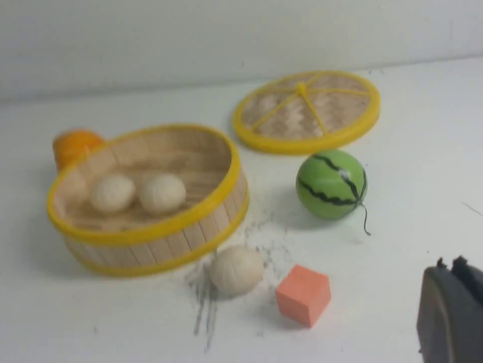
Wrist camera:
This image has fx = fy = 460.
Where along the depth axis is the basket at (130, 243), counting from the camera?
Approximately 45.3cm.

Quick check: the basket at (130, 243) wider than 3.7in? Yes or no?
yes

